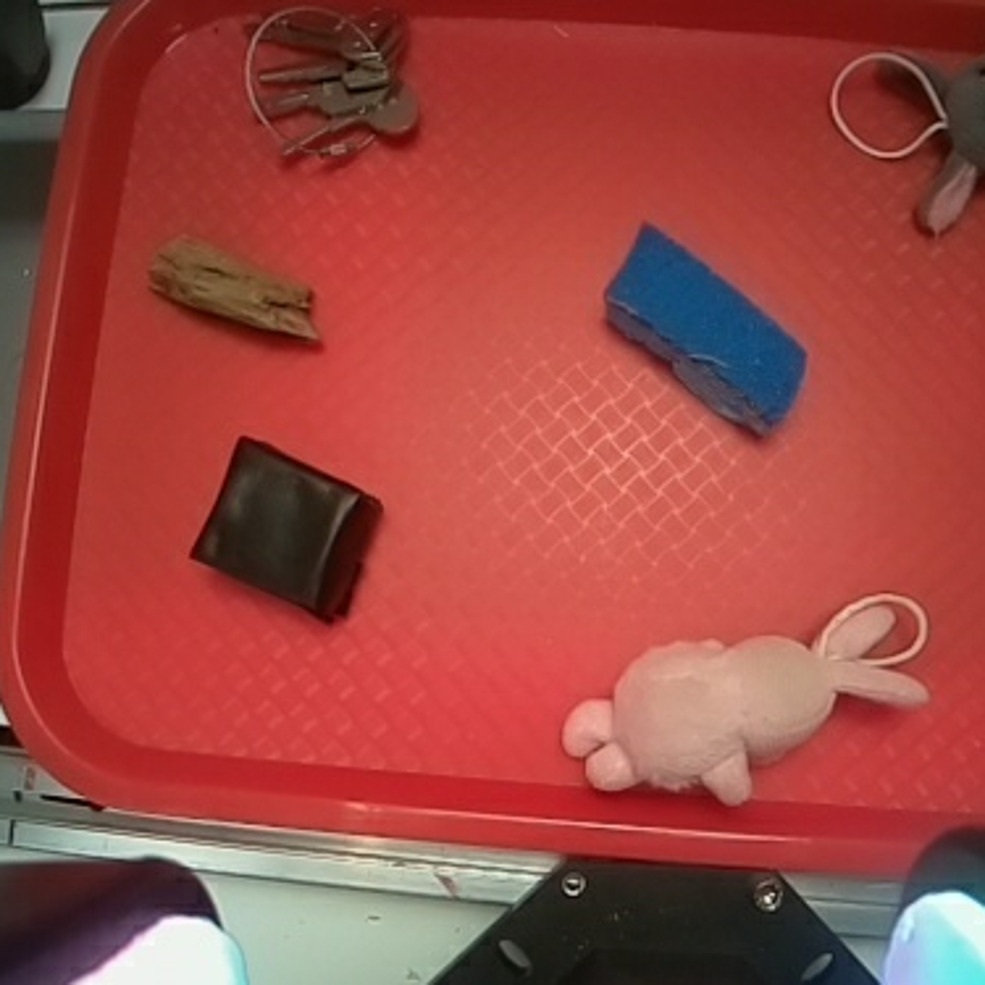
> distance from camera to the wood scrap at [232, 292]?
0.281 m
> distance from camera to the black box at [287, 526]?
0.266 m
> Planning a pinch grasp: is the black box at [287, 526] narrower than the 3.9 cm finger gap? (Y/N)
N
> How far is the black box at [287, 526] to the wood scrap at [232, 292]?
0.083 m
